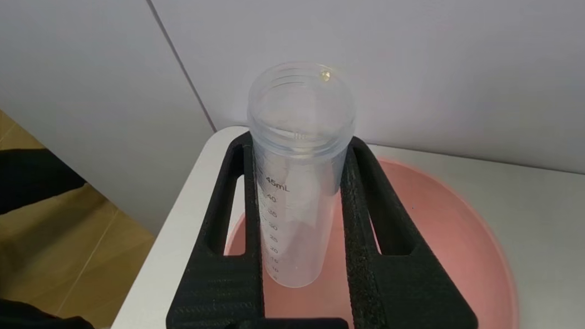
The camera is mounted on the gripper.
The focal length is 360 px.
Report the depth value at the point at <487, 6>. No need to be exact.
20 cm
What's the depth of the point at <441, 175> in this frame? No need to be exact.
30 cm
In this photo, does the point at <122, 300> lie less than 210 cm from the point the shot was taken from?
Yes
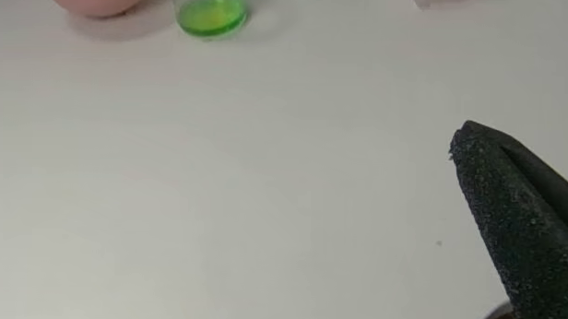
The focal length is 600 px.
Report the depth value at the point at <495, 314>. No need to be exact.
41 cm
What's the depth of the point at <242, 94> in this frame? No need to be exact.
55 cm
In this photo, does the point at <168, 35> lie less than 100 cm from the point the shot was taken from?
Yes
